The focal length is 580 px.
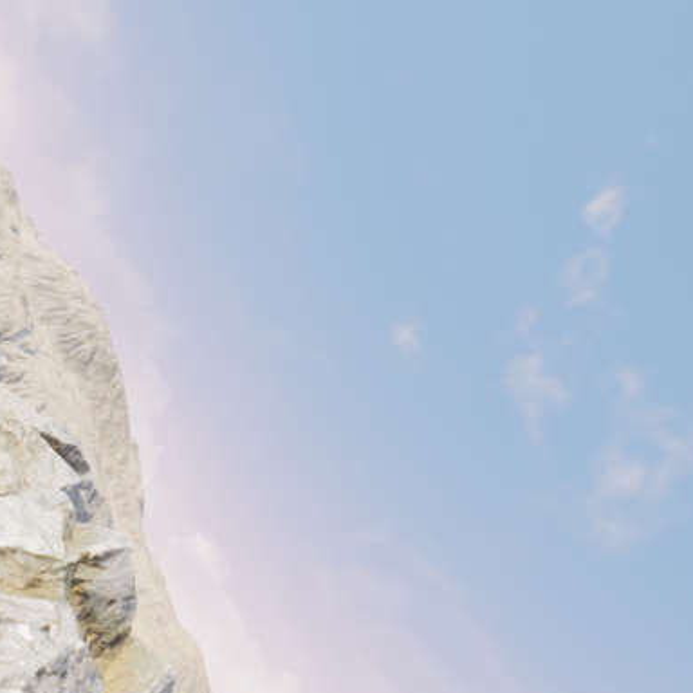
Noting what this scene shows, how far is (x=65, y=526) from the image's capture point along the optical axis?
25258mm

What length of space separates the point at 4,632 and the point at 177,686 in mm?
61626

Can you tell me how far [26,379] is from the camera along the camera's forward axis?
212 ft

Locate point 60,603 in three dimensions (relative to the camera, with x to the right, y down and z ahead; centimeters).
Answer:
(-1172, 1049, 2099)

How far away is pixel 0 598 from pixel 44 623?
4501 millimetres

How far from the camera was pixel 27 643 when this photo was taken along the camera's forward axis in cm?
1486

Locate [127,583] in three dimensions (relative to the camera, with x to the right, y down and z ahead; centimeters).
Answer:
(-1079, 1158, 2571)

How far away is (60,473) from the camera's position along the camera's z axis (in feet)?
108

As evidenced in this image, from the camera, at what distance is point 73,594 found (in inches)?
930

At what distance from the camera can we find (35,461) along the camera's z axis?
3147cm

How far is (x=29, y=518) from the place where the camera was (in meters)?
23.8

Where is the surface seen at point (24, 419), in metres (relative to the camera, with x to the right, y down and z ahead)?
(-20.23, 4.56, 32.83)

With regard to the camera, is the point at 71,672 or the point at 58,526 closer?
the point at 71,672

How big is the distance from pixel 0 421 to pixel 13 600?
47.4ft

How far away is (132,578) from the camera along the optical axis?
1024 inches

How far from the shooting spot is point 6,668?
13.4 m

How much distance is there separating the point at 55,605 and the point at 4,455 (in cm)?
1176

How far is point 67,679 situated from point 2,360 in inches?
1084

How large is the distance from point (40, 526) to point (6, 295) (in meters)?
60.0
